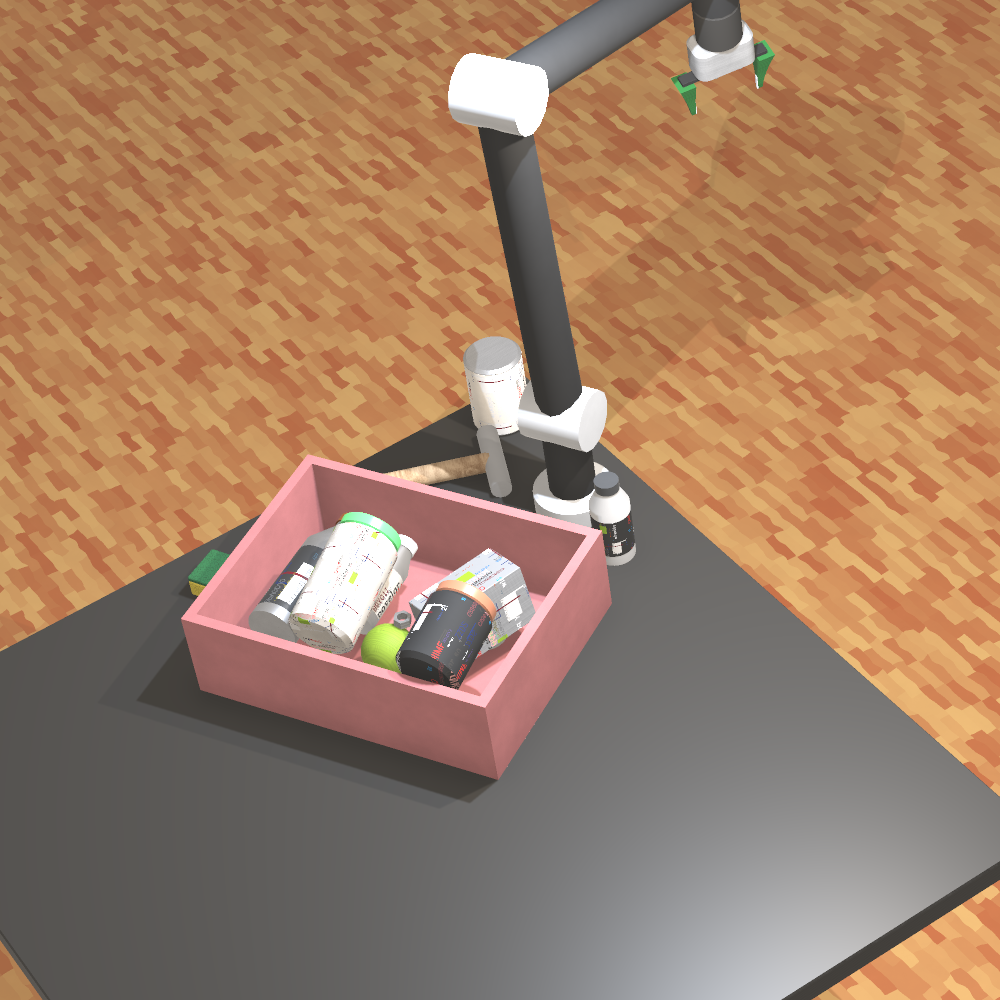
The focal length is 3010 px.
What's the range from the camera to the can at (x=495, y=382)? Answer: 12.4 ft.
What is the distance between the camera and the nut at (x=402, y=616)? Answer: 11.5 ft.
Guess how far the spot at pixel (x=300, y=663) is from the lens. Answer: 11.3 ft.
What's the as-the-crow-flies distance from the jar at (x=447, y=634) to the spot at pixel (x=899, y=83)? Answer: 8.5 ft.
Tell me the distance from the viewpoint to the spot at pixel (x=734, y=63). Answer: 12.3 ft.
